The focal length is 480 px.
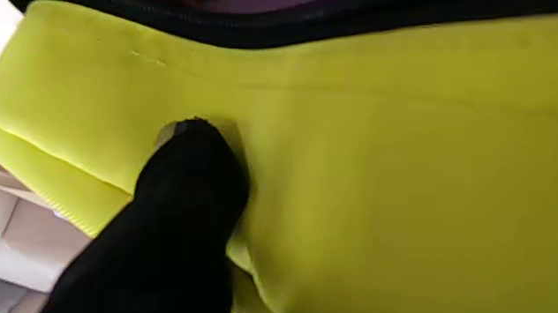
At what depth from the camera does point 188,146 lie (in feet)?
0.322

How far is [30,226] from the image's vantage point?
80.5 centimetres

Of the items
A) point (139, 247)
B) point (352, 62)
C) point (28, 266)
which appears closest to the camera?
point (139, 247)

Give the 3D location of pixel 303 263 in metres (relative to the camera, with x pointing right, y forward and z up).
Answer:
(0.005, 0.096, -0.021)

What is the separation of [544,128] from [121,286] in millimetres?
68

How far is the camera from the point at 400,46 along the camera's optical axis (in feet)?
0.295

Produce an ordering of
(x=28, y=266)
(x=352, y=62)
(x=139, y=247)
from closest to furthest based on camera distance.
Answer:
1. (x=139, y=247)
2. (x=352, y=62)
3. (x=28, y=266)

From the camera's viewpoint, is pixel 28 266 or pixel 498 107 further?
pixel 28 266

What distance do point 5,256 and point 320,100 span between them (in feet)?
2.764

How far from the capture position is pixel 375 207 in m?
0.088

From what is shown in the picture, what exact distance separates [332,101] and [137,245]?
4.6 centimetres

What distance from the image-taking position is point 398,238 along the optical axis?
0.086 metres

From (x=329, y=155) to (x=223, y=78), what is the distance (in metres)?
0.036

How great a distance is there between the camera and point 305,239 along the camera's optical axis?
96 mm

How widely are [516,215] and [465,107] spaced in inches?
0.78

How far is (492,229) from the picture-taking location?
7.7 cm

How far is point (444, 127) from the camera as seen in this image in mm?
83

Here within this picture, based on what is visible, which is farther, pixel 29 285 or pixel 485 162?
pixel 29 285

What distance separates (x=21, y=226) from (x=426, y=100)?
0.861 m

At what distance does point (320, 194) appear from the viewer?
3.73 inches

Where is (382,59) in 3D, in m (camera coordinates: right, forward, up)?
(0.020, 0.091, 0.018)

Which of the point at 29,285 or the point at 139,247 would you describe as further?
the point at 29,285

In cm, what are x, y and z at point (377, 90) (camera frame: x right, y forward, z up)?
(1.9, 9.1, 1.2)
